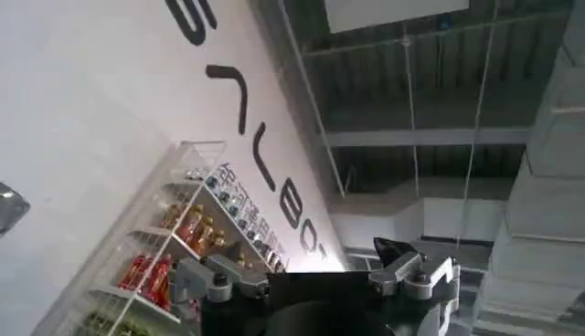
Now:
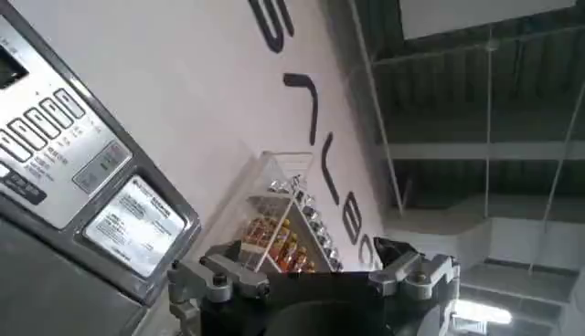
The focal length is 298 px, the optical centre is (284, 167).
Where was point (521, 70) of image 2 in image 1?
[441, 63]
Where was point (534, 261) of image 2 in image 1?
[460, 235]
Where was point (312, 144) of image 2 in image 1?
[241, 134]
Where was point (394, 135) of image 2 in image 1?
[333, 124]
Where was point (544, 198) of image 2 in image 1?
[464, 179]
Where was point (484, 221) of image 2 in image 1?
[417, 202]
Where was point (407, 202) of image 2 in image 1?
[349, 187]
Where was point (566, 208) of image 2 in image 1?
[482, 187]
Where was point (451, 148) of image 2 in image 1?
[383, 135]
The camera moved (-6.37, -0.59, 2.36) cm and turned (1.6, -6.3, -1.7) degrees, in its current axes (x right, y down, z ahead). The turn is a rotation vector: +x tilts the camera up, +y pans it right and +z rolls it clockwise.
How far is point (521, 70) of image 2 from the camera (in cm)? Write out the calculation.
Same point in image 1: (441, 63)
Lens distortion: small
Without the rotation = (441, 63) rotated by (-1.6, 6.3, 1.7) degrees = (487, 71)
Shift in x = 487 - 521 = -34 px
Pixels from centre = 487 - 284 = 203 px
Depth = (focal length × move right - pixels from centre × move ahead) / shift = (298 × (-6.37) - 203 × 2.36) / (-34) = (-1898.26 - 479.08) / (-34) = -2377.34 / (-34) = 69.9 cm
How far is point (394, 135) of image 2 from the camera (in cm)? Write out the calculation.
Same point in image 1: (333, 124)
Lens distortion: small
Without the rotation = (333, 124) rotated by (-1.6, 6.3, 1.7) degrees = (368, 134)
Shift in x = 368 - 394 = -26 px
Pixels from centre = 368 - 284 = 84 px
Depth = (focal length × move right - pixels from centre × move ahead) / shift = (298 × (-6.37) - 84 × 2.36) / (-26) = (-1898.26 - 198.24) / (-26) = -2096.5 / (-26) = 80.6 cm
